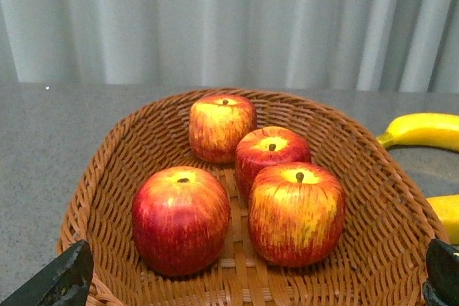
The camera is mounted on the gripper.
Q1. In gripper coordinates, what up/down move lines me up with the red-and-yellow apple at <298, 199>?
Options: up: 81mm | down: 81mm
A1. down: 81mm

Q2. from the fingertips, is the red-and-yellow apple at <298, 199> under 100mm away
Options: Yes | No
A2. No

